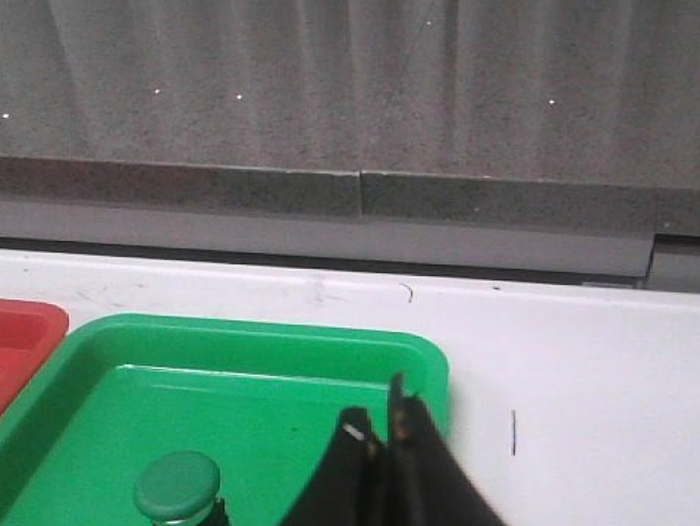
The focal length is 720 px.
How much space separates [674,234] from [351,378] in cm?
26.2

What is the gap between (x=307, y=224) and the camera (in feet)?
1.956

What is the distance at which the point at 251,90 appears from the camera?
0.721m

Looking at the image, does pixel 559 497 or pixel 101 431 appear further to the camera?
pixel 101 431

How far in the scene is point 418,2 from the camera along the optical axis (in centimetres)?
99.8

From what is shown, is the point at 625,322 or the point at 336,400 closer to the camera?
the point at 336,400

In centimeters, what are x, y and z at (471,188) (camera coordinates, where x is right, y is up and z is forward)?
(9.2, 5.6, 54.2)

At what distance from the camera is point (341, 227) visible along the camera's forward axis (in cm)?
59.1

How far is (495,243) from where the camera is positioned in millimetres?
575

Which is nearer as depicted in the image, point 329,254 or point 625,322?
point 625,322

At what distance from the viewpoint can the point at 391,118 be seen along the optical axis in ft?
2.119

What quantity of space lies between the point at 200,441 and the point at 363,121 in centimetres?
32.5

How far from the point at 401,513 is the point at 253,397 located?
403mm

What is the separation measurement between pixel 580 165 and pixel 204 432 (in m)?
0.335

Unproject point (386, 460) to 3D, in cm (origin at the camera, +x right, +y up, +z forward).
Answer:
(0.5, -2.6, 9.5)

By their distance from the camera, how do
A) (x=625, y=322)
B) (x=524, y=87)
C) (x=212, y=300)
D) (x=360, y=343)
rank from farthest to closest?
1. (x=524, y=87)
2. (x=212, y=300)
3. (x=625, y=322)
4. (x=360, y=343)

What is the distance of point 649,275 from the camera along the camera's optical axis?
1.861 ft

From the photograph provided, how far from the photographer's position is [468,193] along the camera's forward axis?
0.543 m

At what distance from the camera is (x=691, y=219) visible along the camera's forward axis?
52.0 cm

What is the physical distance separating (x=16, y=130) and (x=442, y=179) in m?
0.381

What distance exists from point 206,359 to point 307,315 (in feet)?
0.310

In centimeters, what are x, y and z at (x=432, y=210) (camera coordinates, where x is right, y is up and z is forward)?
(6.4, 4.0, 55.8)

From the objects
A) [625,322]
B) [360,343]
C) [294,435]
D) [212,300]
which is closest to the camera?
[294,435]
